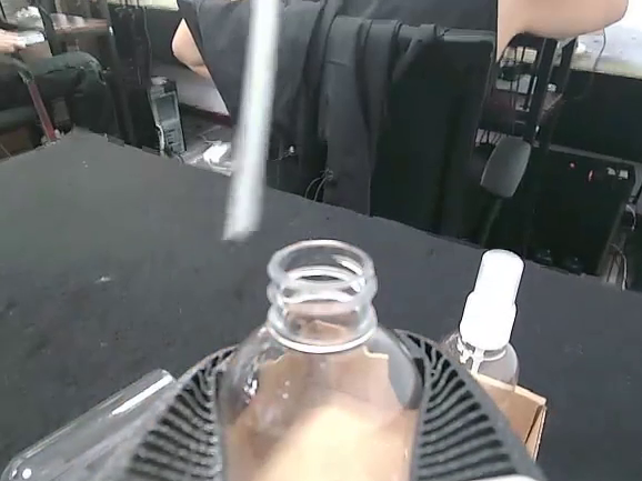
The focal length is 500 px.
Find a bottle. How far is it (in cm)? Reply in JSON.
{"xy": [322, 386], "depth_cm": 10.5}
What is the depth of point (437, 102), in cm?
71.3
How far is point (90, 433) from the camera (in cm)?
29.5
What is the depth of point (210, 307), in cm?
38.4
